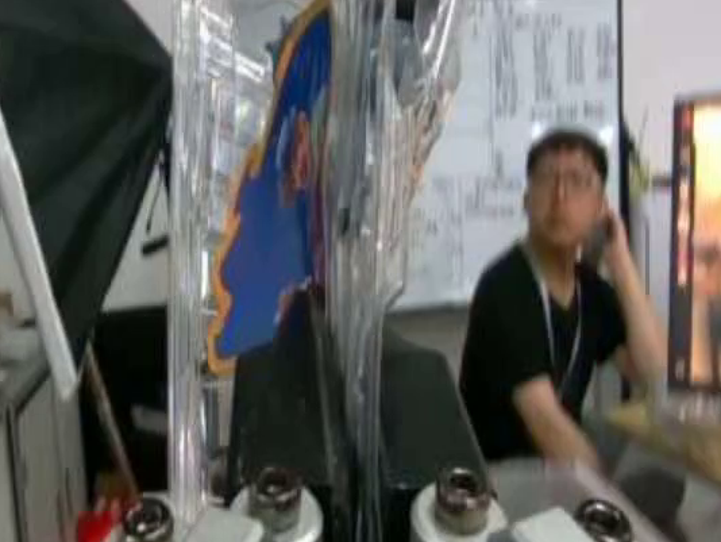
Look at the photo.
Input: distance camera the container located at (328, 130)
a: 0.14 m b: 0.29 m c: 0.10 m d: 0.20 m
Output: a
Input: Camera distance of the spot at pixel (131, 426)?
a: 4.17 m b: 2.41 m c: 7.21 m
Output: b
Input: i need the depth for the spot at pixel (60, 429)
a: 4.11 m b: 2.03 m c: 8.33 m d: 16.87 m
Output: b
Input: So how far away from us is the spot at pixel (623, 179) in this picture?
a: 4.27 m b: 1.08 m c: 2.71 m d: 1.71 m
Output: c
Input: The spot at pixel (654, 181) is how far from the camera?
a: 1.85 m b: 2.73 m
Output: b
Input: Let me check the distance from the spot at pixel (60, 429) to the container located at (328, 130).
a: 3.04 m b: 2.17 m
Output: b
Input: distance from camera to the spot at pixel (489, 157)?
a: 2.56 m b: 7.81 m c: 1.47 m d: 4.47 m
Output: a
Input: please estimate depth for the spot at pixel (554, 49)
a: 2.61 m b: 5.44 m
Output: a
